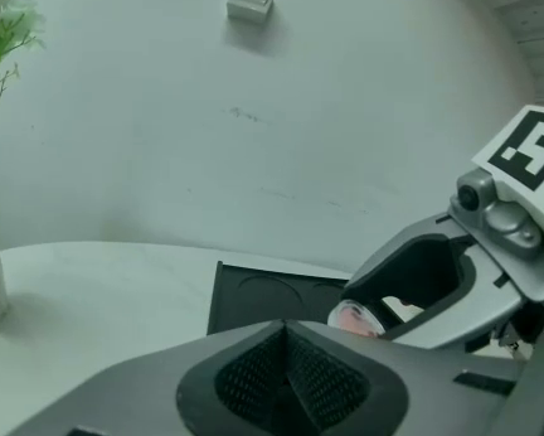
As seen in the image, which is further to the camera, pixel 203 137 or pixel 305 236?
pixel 305 236

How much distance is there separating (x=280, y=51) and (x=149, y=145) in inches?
14.54

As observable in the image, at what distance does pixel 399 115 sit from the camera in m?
0.450

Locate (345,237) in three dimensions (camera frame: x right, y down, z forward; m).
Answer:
(0.215, 0.057, 0.530)

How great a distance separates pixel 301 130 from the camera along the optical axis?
1.398 ft

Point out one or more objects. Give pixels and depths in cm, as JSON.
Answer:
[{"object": "box", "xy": [260, 295], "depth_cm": 22.9}, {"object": "compact", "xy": [358, 318], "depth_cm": 13.2}]

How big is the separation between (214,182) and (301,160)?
21.1cm

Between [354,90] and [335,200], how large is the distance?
299mm

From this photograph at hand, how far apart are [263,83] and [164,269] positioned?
444 millimetres

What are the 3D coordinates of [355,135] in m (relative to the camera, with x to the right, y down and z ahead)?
(0.216, -0.218, 0.449)

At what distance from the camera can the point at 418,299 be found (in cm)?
14.1

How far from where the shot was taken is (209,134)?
0.397 meters

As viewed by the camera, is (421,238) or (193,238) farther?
(193,238)

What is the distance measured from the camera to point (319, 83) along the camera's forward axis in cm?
39.9

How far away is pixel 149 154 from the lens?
1.266 ft

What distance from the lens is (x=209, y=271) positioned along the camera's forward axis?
1.217 feet

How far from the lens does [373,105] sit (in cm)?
43.2

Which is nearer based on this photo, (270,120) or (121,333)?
(121,333)
